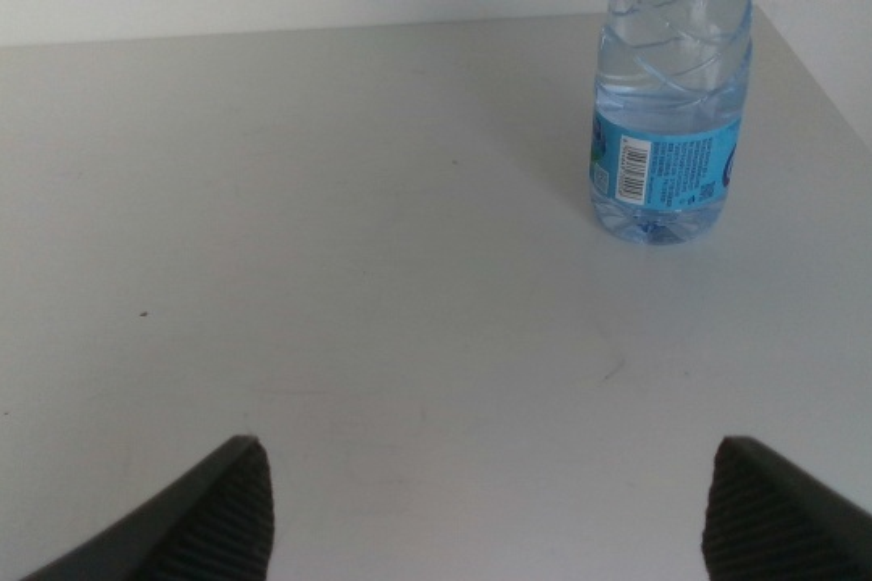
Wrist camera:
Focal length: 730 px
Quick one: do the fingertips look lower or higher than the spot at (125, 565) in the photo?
higher
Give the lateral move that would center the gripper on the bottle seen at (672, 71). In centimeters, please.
8.4 to the right
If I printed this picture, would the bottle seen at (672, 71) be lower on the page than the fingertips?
no
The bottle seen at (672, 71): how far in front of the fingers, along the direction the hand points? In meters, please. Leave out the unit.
0.213
